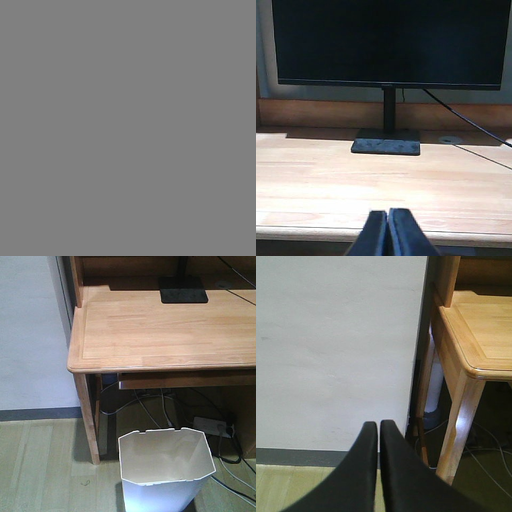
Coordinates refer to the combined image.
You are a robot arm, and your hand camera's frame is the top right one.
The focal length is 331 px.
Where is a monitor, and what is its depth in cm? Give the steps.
Position in the image: (389, 40)
Edges: (277, 77), (501, 77)
Size in the image = 501 - 277 = 224 px
True size ~ 56.8 cm
Distance from the camera = focal length * true size / size in the image = 331 * 56.8 / 224 = 83.9 cm
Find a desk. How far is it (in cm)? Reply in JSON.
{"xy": [376, 182], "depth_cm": 67.5}
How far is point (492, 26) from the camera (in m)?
0.794
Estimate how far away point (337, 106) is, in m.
0.993
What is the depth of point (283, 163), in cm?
75.6
